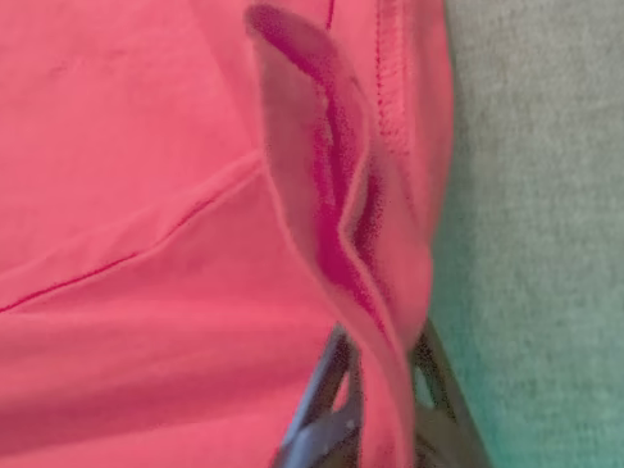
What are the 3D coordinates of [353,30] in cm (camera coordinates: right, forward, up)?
(0.9, 14.0, 4.4)

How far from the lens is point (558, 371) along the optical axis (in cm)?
10.4

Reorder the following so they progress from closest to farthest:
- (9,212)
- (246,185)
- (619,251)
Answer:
(619,251) < (246,185) < (9,212)

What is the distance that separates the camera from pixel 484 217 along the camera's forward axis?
0.393ft

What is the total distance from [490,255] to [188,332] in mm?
60

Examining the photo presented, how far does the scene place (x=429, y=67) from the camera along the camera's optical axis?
132 mm

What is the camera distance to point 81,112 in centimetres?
17.4

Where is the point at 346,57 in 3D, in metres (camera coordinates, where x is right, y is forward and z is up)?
(0.007, 0.129, 0.035)

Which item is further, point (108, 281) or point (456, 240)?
point (108, 281)

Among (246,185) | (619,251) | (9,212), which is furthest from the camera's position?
(9,212)

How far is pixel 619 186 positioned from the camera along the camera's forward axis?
11.2cm

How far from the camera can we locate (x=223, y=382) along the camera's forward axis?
121mm

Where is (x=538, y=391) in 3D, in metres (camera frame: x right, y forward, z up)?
(0.039, 0.104, -0.027)

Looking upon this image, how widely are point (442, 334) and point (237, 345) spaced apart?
0.127ft

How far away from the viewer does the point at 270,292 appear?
0.126m

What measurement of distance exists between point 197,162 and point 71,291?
40 millimetres

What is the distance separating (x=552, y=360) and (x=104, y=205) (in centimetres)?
10.7

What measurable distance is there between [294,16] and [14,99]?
98mm

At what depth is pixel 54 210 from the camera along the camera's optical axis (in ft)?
0.526

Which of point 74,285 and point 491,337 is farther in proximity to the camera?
point 74,285

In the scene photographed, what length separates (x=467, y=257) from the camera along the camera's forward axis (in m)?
0.118

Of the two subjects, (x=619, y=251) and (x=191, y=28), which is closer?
(x=619, y=251)

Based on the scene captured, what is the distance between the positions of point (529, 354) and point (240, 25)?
92mm
